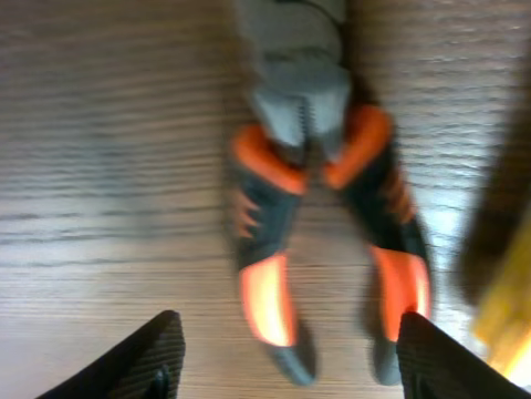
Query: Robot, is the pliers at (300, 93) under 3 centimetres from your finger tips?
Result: No
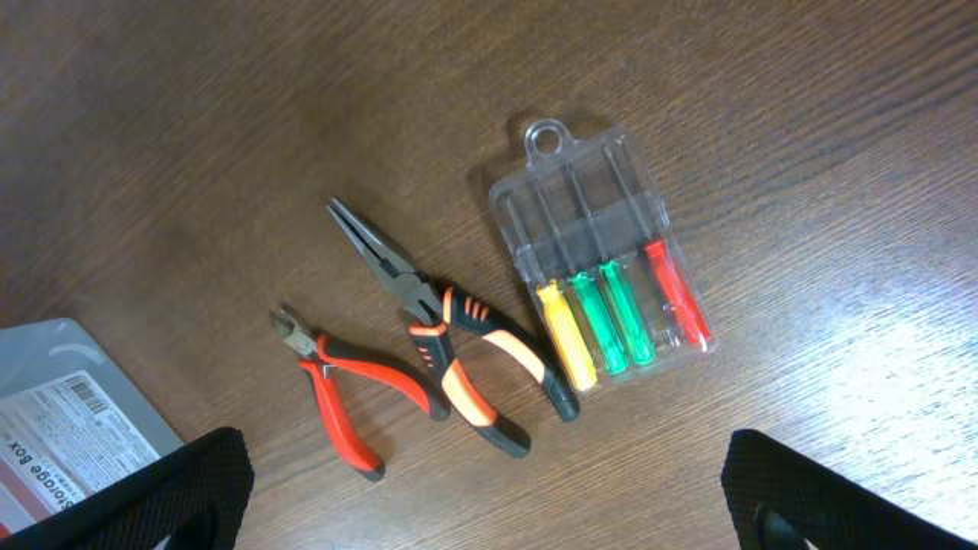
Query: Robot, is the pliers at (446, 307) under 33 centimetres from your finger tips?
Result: Yes
